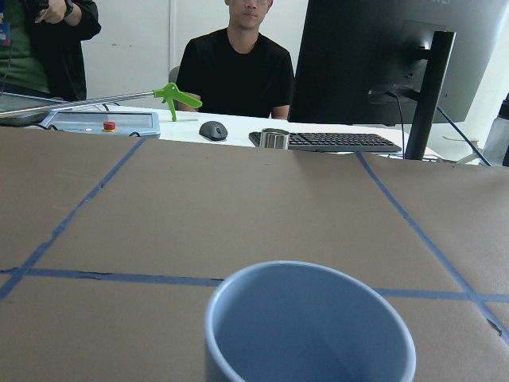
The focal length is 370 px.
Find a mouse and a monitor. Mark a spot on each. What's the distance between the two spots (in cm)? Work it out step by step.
Mouse: at (211, 130), depth: about 106.2 cm
Monitor: at (374, 63), depth: about 74.7 cm
Gap in the image plane: about 37.7 cm
Depth gap = 106.2 - 74.7 = 31.5 cm
Straight-line distance = sqrt(gap in the image plane^2 + depth gap^2) = sqrt(37.7^2 + 31.5^2) = 49.1 cm
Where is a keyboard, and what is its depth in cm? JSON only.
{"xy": [327, 142], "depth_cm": 106.8}
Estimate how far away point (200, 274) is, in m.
0.330
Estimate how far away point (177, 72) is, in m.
1.591
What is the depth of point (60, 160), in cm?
54.4
